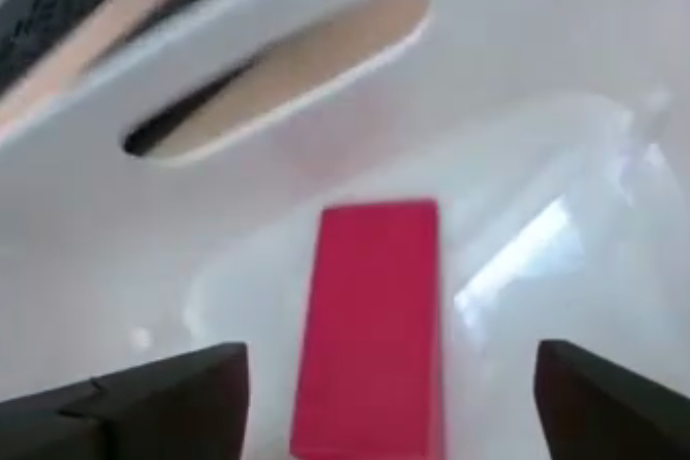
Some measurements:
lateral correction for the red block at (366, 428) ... Left by 0.2 centimetres.
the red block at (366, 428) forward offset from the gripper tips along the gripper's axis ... 3.2 centimetres.
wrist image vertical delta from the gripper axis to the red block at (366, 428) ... Down by 3.2 centimetres.
